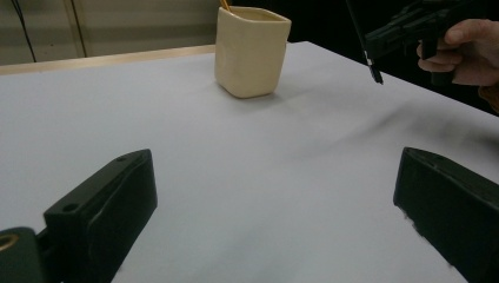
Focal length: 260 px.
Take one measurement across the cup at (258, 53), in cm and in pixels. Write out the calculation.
True size ≈ 9.7 cm
Opposite edges: (216, 50), (284, 55)
Apparent size = sqrt((284 - 216)^2 + (55 - 50)^2) = 68 px
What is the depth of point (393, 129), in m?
0.374
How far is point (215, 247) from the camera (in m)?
0.189
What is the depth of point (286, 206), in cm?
22.9
